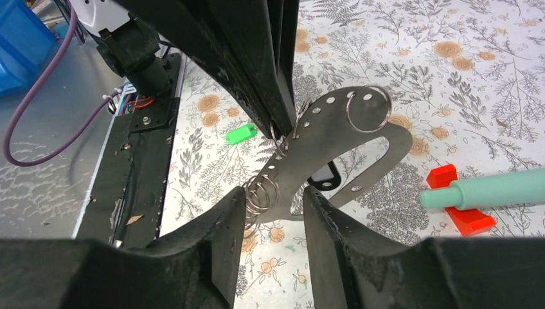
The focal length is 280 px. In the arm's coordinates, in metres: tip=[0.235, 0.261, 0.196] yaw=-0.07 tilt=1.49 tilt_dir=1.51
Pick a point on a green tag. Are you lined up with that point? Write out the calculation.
Green tag: at (247, 131)
Spot straight below the gripper: (280, 207)
Offset right in the image ≈ -0.077 m
Offset up in the image ≈ 0.206 m
Image right, in the arm's axes = (cos(yaw), sin(yaw)) = (cos(-0.07), sin(-0.07)) = (0.998, -0.070)
Image up, in the arm's axes = (-sin(yaw), cos(yaw)) = (0.070, 0.998)
Move = offset right × image right + offset up × image up = -0.077 × (0.998, -0.070) + 0.206 × (0.070, 0.998) = (-0.062, 0.211) m
Goal = tip + move = (0.235, 0.261) + (-0.062, 0.211) = (0.173, 0.472) m
Distance to move = √((-0.062)² + 0.211²) = 0.220 m
Lined up (within 0.02 m)? 0.220 ≥ 0.02, so no
